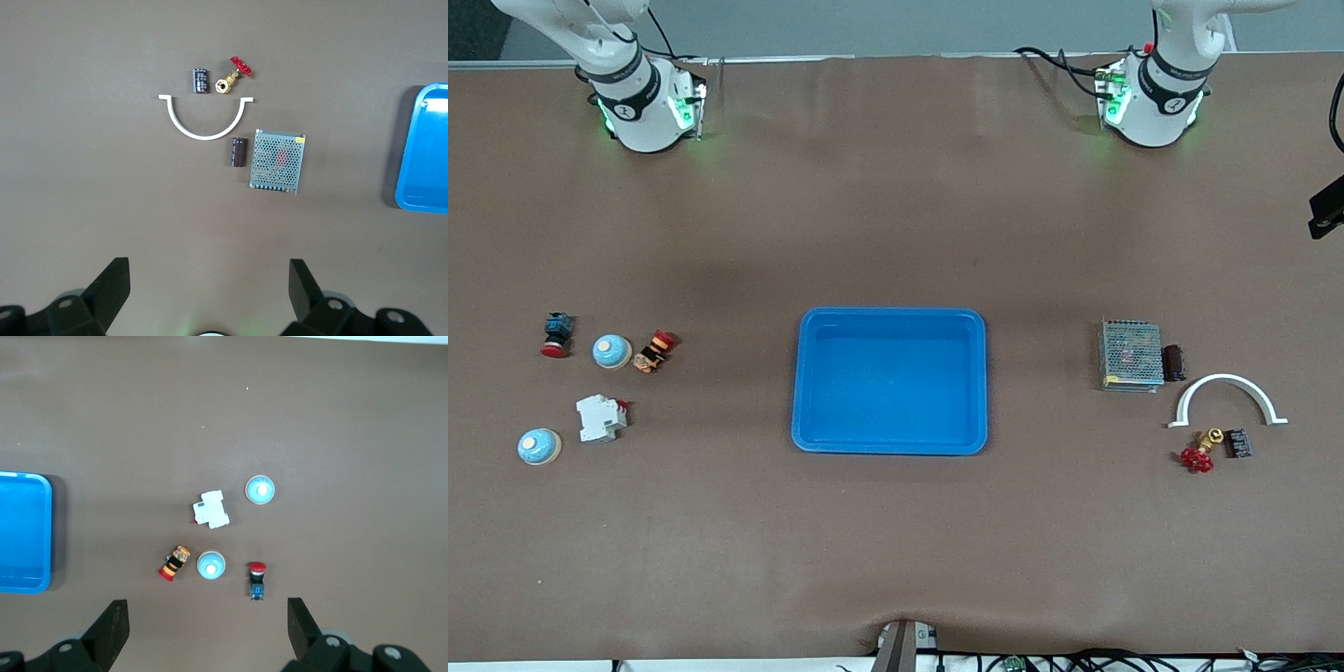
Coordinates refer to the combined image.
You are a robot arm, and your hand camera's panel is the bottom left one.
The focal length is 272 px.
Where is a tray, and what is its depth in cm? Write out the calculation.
Location: (24, 533)
Edges: (26, 473), (26, 593)
Size in pixels = 593 - 473 = 120 px
Physical size ~ 26.1 cm
Distance from the camera = focal length * physical size / size in pixels = 272 * 26.1 / 120 = 59.2 cm
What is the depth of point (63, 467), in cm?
59.4
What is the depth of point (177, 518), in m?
0.611
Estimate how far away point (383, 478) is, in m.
0.615
